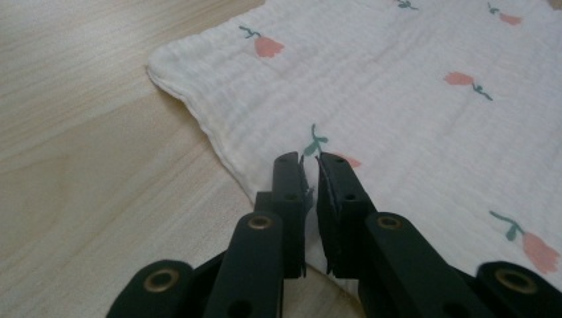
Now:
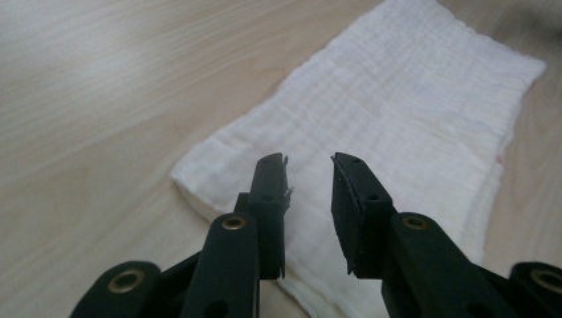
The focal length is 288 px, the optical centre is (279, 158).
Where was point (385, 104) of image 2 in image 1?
[430, 78]
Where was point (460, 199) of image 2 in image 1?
[531, 196]
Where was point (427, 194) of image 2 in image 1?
[489, 189]
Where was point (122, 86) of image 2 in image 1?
[114, 56]
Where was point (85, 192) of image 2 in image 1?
[65, 187]
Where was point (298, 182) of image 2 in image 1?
hidden
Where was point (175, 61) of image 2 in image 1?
[178, 27]
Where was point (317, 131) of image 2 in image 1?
[351, 111]
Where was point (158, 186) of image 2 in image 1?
[157, 178]
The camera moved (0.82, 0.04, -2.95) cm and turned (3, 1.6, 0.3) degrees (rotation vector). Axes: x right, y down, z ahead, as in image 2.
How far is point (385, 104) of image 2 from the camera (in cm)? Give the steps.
In image 1: (430, 78)
Lens distortion: small
With the camera's turn undone = (430, 78) rotated by (-3, -1.6, -0.3) degrees = (418, 94)
Disparity in x = 418 - 385 = 33 px
Pixels from centre = 418 - 279 = 139 px
Depth = (focal length * move right - pixels from centre * move ahead) / disparity = (288 * 0.82 - 139 * (-2.95)) / 33 = (236.16 - (-410.05)) / 33 = 646.21 / 33 = 19.6 cm
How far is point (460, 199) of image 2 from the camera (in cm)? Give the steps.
In image 1: (531, 196)
Lens distortion: small
With the camera's turn undone = (531, 196) rotated by (-3, -1.6, -0.3) degrees = (519, 209)
Disparity in x = 519 - 460 = 59 px
Pixels from centre = 519 - 279 = 240 px
Depth = (focal length * move right - pixels from centre * move ahead) / disparity = (288 * 0.82 - 240 * (-2.95)) / 59 = (236.16 - (-708)) / 59 = 944.16 / 59 = 16.0 cm
